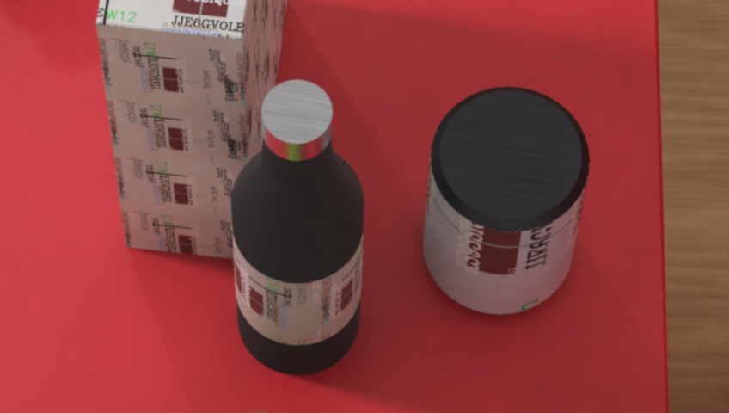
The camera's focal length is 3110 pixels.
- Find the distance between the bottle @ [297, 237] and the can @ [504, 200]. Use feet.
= 0.4
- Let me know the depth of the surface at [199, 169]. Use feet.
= 4.7
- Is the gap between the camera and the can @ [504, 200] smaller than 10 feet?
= Yes
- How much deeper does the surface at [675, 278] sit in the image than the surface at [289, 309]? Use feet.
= 3.2
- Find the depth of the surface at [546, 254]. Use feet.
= 4.8
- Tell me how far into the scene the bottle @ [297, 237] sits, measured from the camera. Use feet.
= 4.5
